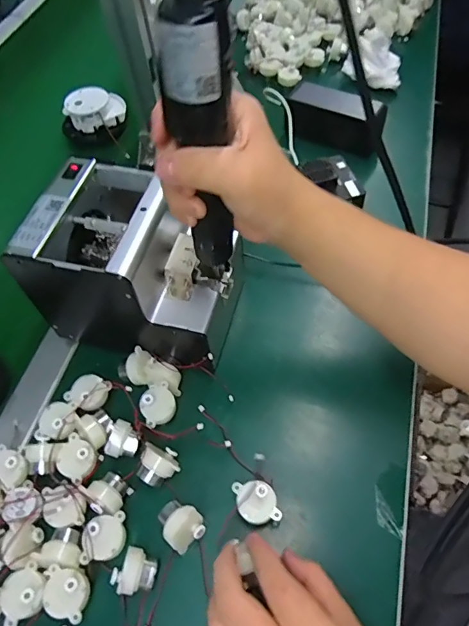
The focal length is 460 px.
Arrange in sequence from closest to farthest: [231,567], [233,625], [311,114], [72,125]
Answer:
[233,625]
[231,567]
[311,114]
[72,125]

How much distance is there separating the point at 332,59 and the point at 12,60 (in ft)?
2.04

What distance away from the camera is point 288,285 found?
50.4 centimetres

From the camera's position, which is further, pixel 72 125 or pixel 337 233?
pixel 72 125

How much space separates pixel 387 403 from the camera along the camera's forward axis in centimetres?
44.2

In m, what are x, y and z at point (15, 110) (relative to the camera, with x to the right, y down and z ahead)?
(-0.444, -0.409, 0.922)

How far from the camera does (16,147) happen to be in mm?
936

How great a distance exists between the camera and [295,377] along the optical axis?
45.8 centimetres

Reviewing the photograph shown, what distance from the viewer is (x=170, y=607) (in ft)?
1.19

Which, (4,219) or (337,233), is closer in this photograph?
(337,233)

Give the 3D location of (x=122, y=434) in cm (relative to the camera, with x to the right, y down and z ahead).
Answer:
(-10.3, 11.2, 42.1)

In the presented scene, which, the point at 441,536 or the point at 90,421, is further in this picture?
the point at 441,536

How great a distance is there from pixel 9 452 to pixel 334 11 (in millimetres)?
814

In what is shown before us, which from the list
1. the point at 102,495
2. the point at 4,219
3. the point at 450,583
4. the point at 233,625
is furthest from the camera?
the point at 4,219

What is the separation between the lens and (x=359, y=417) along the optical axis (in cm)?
43.5

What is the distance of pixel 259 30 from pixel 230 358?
1.912 ft

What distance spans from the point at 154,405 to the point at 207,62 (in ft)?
0.95

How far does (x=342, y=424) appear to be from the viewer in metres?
0.43

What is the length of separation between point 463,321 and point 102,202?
0.34 meters

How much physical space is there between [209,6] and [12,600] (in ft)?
1.38

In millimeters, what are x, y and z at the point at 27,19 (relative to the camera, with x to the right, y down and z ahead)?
(-401, -567, 882)

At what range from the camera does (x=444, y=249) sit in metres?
0.36

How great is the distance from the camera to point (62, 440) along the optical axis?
411 mm
